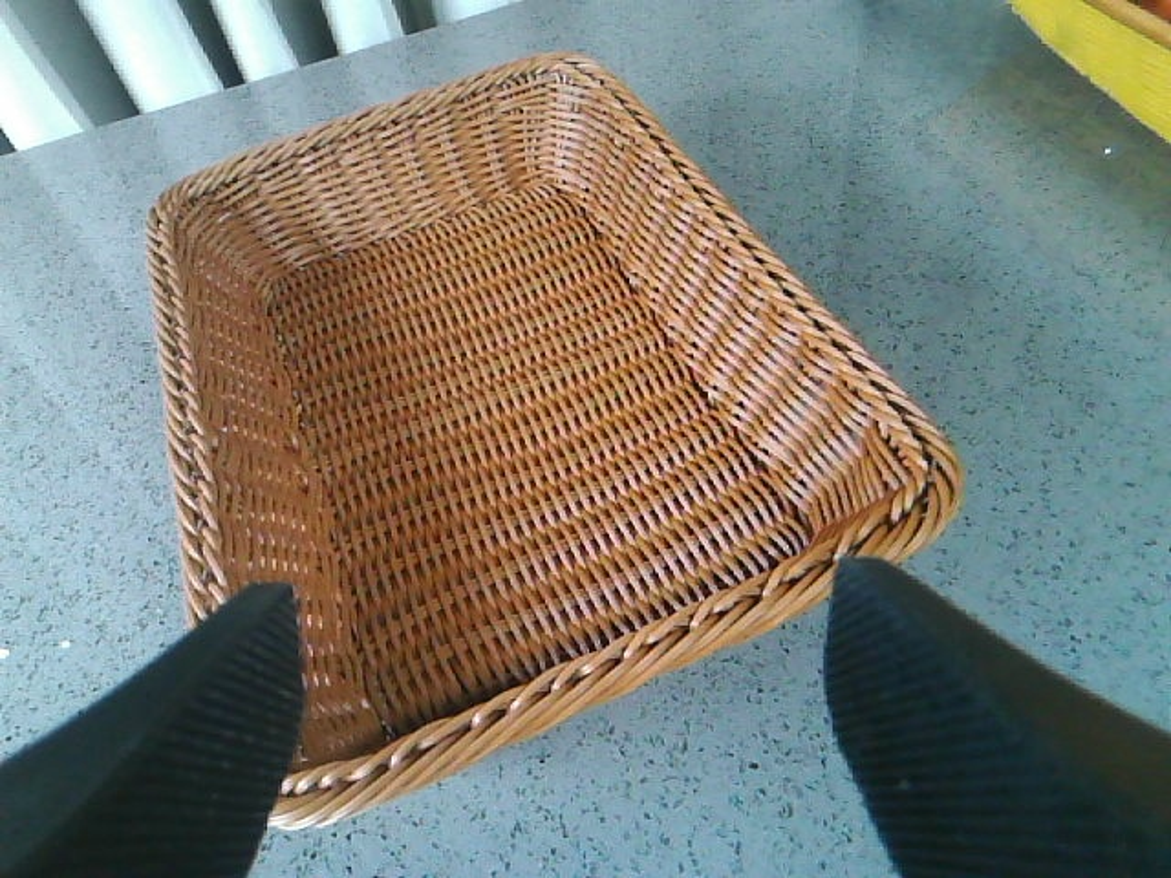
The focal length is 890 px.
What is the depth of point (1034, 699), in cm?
7.6
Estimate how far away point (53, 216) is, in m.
0.564
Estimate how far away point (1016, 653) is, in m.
0.084
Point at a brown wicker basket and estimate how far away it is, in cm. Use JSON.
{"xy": [505, 397], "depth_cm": 39.6}
